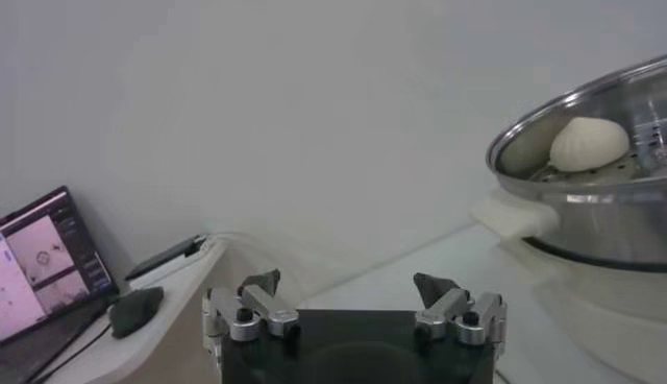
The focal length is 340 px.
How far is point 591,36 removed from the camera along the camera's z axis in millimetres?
575

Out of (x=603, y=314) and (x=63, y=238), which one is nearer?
(x=603, y=314)

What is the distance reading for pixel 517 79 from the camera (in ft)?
2.004

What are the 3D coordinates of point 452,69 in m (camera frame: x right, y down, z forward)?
(0.210, -0.221, 0.610)

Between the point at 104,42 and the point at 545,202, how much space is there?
2.455 ft

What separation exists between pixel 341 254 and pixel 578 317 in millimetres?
450

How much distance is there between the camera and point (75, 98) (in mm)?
656

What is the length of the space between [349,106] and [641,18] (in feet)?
1.639

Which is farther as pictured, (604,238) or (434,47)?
(434,47)

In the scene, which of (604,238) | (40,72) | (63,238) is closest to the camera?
(604,238)

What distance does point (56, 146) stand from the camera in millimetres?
684

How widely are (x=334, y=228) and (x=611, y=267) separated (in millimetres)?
494

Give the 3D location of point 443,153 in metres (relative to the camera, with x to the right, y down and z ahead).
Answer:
(0.207, -0.076, 0.656)

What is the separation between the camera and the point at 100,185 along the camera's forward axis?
704mm

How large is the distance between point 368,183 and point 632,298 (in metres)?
0.454

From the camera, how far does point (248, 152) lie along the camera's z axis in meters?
0.670

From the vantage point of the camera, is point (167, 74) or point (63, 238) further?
point (63, 238)

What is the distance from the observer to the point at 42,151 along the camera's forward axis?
2.261 ft

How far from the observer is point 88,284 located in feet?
2.345

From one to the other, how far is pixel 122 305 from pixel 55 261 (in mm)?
341

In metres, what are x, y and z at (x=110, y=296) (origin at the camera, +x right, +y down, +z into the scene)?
(-0.467, 0.214, 0.707)

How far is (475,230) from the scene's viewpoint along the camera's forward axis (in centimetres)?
66.6

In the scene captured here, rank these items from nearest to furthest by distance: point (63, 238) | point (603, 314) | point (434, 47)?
point (603, 314) → point (434, 47) → point (63, 238)
